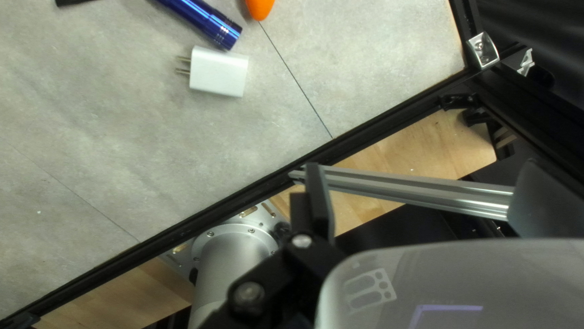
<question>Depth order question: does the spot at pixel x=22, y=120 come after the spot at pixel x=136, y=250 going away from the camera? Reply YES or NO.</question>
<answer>NO</answer>
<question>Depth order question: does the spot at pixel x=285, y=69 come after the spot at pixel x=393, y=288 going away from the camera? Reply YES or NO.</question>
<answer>YES</answer>
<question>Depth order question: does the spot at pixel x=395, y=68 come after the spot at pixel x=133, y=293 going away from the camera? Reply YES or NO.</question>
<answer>NO</answer>
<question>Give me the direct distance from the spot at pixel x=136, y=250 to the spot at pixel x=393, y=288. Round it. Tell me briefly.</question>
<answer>Best guess: 47 centimeters.</answer>
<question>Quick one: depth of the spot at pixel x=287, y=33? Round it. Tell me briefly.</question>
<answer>About 34 centimeters.</answer>
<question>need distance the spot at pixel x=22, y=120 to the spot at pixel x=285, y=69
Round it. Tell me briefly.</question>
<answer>About 28 centimeters apart.</answer>
